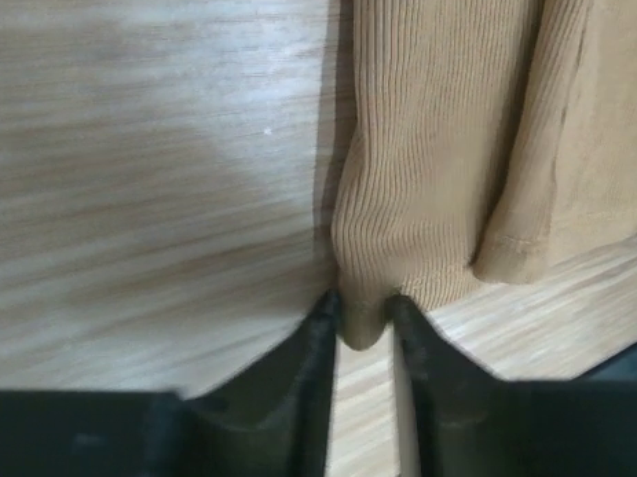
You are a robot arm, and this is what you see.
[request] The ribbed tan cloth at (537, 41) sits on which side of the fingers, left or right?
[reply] right
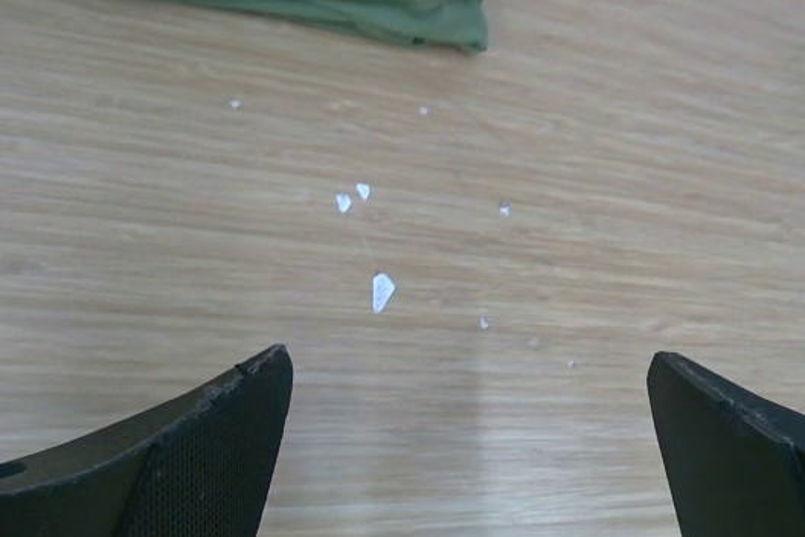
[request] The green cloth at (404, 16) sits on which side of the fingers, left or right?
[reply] left
